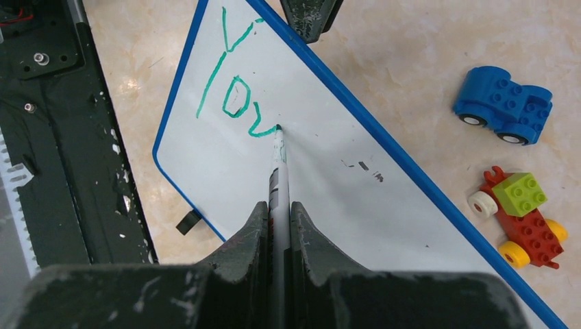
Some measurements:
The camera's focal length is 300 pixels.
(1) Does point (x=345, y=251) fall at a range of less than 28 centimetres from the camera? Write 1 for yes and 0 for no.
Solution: 1
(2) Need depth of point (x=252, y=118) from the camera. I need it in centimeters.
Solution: 18.9 centimetres
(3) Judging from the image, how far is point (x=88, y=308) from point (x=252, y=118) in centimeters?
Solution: 16.5 centimetres
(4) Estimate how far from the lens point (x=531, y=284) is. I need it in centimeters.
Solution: 33.0 centimetres
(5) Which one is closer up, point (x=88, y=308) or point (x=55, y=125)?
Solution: point (x=88, y=308)
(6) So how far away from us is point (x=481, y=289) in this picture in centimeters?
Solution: 3.3 centimetres
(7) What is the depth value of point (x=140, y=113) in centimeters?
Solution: 32.6 centimetres
